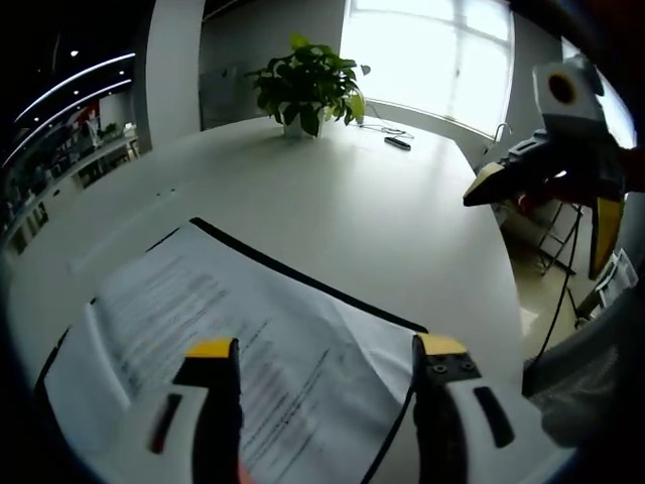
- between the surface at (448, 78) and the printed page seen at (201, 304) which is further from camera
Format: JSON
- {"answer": "surface at (448, 78)"}
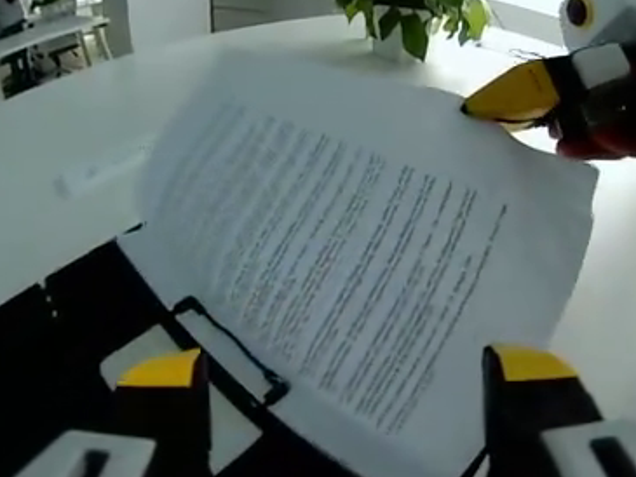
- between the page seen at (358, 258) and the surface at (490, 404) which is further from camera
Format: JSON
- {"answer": "page seen at (358, 258)"}
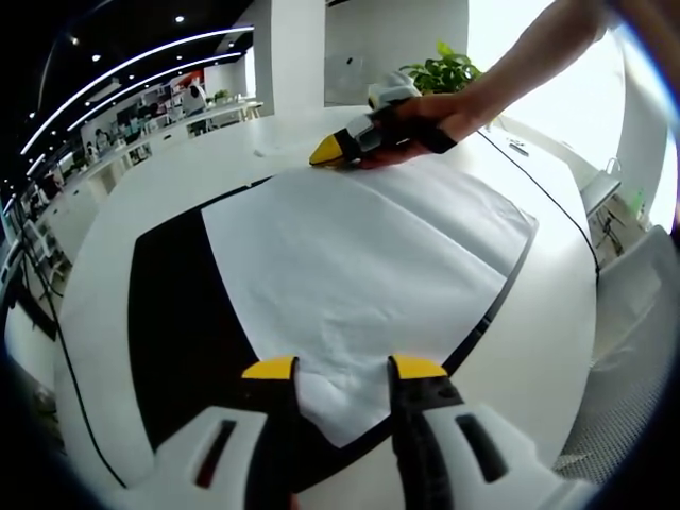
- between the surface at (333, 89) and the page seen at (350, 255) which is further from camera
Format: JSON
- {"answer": "surface at (333, 89)"}
